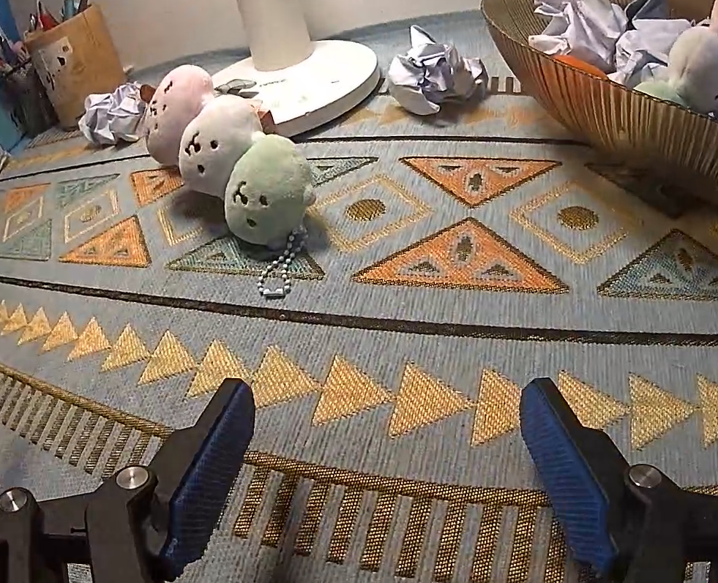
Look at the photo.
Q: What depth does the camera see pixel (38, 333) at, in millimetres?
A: about 205 mm
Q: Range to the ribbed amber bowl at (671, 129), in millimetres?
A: about 120 mm
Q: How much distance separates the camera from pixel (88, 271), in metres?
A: about 0.231 m
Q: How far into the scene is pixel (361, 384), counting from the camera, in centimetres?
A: about 15.5 cm
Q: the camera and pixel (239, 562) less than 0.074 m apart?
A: no
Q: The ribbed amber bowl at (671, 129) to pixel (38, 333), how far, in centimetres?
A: about 30.9 cm
